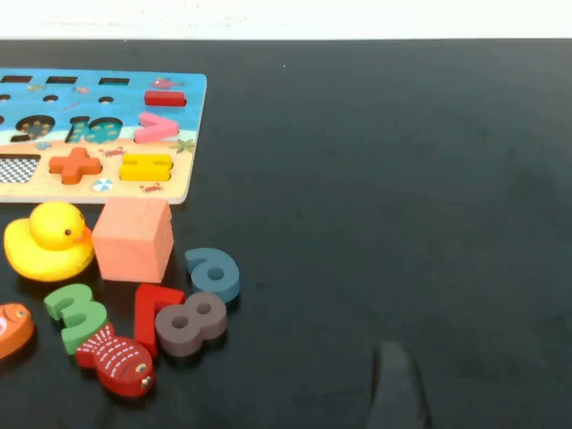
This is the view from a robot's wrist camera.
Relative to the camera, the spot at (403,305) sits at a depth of 273 mm.
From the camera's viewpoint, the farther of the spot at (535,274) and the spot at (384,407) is the spot at (535,274).
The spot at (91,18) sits 490 mm from the camera.
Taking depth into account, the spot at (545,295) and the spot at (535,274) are 13 mm apart.
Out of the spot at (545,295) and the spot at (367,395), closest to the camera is the spot at (367,395).
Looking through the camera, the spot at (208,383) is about 239 mm away.
